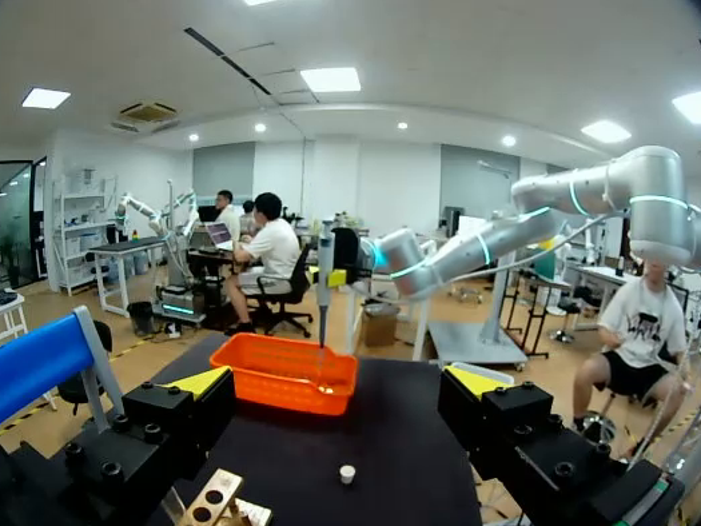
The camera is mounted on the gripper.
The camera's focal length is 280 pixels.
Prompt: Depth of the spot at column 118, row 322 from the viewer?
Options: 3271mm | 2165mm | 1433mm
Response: 2165mm

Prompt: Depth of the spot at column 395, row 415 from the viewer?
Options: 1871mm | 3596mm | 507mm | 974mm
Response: 507mm

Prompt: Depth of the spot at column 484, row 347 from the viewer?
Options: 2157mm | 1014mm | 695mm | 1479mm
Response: 2157mm

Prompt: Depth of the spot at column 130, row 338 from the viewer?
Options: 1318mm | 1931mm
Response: 1931mm

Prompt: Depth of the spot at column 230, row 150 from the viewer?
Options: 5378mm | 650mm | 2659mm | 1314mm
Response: 5378mm

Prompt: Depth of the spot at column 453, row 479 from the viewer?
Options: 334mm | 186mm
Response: 334mm

